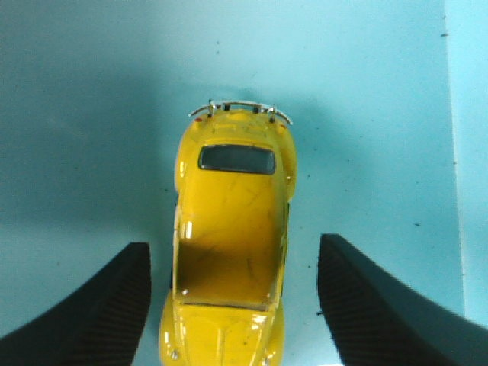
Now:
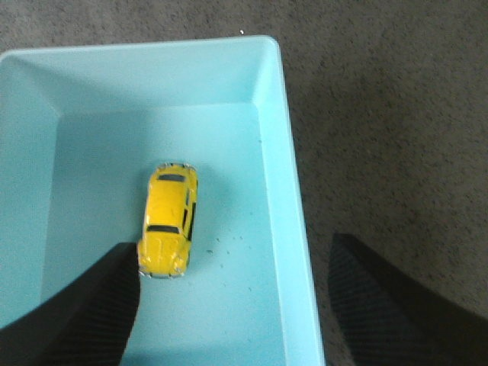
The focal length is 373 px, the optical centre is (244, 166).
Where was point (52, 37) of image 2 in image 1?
out of view
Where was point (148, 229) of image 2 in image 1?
[186, 299]
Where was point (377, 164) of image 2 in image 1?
out of view
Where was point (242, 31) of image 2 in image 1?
out of view
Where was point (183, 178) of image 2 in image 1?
[267, 157]
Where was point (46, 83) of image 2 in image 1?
out of view
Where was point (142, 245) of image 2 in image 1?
[173, 331]
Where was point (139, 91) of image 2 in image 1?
out of view
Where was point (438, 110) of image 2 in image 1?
out of view
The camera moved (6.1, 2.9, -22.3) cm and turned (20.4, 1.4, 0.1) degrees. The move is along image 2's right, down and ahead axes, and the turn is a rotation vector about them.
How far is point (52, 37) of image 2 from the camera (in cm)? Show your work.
In image 1: out of view, so can't triangulate
Estimated depth: about 44.6 cm
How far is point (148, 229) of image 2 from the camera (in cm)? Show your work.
In image 1: (186, 299)
Lens distortion: small
With the camera's turn undone = (186, 299) rotated by (-20.4, -1.4, -0.1) degrees = (162, 481)
Parallax in y = 481 - 229 = 252 px
Pixels from centre = 481 - 166 = 315 px
Depth = (focal length * move down - pixels from centre * move ahead) / parallax = (373 * 2.9 - 315 * (-22.3)) / 252 = (1081.7 - (-7024.5)) / 252 = 8106.2 / 252 = 32.2 cm
